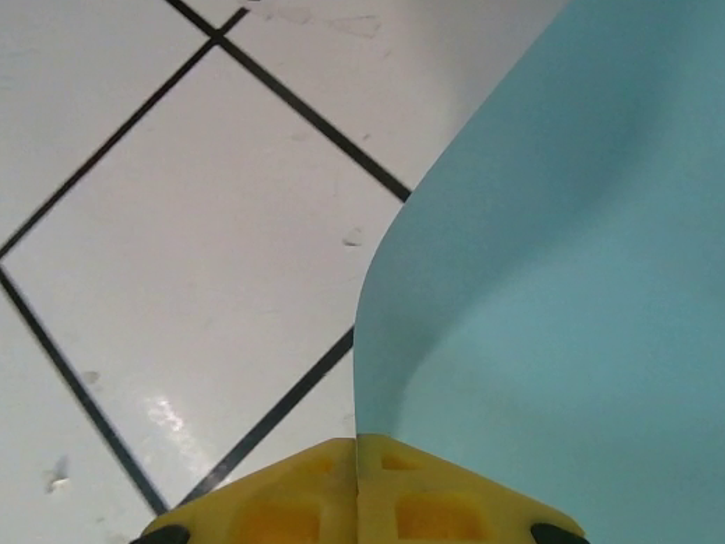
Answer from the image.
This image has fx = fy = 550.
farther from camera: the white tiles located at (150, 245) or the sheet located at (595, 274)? the white tiles
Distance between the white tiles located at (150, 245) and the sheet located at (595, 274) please about 11.8 centimetres
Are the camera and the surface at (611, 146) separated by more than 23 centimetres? no
